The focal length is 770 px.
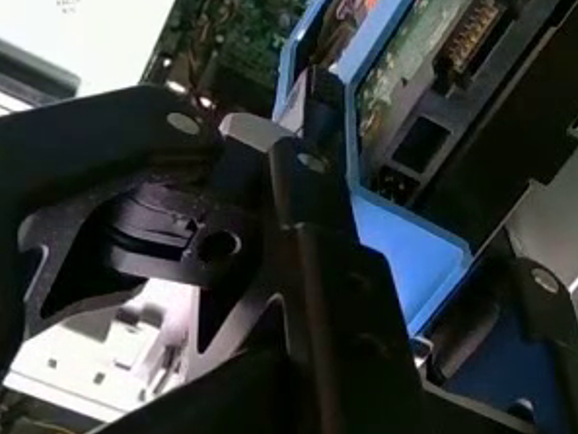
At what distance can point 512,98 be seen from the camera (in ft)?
0.425

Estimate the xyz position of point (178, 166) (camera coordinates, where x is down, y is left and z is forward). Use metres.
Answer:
(-0.007, 0.015, 0.105)

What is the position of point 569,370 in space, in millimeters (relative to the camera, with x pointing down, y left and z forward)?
(20, -37, 100)

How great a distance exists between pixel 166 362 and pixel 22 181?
543mm

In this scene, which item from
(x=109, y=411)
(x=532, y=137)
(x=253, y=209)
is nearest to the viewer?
(x=253, y=209)

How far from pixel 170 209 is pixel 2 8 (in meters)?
0.255

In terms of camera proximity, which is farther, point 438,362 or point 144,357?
point 144,357

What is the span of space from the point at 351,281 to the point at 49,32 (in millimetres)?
273

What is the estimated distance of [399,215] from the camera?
0.132 metres

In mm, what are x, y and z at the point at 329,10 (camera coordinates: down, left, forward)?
(-60, -12, 223)

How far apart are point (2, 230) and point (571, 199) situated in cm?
40.5

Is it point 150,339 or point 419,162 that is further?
point 150,339

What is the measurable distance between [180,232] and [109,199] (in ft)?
0.035

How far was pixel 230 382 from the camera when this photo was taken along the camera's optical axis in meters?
0.081

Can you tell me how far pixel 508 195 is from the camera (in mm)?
138

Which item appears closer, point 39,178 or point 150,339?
point 39,178

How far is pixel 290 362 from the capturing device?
3.35 inches

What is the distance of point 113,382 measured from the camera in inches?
26.10

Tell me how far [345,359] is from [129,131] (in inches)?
1.75

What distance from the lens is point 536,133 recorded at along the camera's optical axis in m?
0.132

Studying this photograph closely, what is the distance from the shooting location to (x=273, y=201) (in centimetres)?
10.7

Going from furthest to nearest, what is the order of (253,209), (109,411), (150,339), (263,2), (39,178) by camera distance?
1. (109,411)
2. (150,339)
3. (263,2)
4. (253,209)
5. (39,178)

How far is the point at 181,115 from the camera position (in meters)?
0.113
